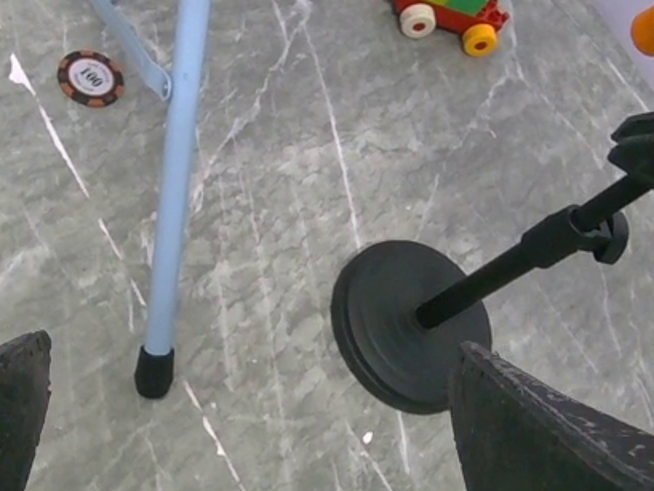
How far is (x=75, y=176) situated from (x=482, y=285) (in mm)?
238

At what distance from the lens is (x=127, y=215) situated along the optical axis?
15.34 inches

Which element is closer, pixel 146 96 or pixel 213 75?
pixel 146 96

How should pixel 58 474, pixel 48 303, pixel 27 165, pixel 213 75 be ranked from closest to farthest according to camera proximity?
pixel 58 474, pixel 48 303, pixel 27 165, pixel 213 75

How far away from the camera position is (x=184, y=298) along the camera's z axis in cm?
38.6

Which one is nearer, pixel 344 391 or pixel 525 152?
pixel 344 391

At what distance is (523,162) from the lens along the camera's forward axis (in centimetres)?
58.4

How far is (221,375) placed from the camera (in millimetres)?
377

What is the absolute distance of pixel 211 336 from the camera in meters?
0.384

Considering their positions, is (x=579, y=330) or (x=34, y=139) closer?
(x=34, y=139)

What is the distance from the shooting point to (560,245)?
0.347 meters

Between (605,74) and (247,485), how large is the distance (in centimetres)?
55.2

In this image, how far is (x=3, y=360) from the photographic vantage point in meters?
0.121

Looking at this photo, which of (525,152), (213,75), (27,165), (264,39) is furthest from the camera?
(525,152)

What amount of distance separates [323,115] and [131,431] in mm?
261

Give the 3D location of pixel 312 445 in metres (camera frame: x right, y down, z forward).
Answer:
(-0.009, 0.113, 0.386)

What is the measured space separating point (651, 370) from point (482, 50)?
11.58 inches

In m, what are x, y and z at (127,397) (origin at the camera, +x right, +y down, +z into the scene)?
(-0.103, 0.078, 0.347)

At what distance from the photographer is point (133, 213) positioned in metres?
0.393

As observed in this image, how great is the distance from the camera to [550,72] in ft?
2.167

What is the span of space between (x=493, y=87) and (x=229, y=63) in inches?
9.75

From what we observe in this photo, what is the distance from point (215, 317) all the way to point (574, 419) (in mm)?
307

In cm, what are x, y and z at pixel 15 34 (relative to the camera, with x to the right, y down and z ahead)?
(-18.7, -12.7, 40.4)
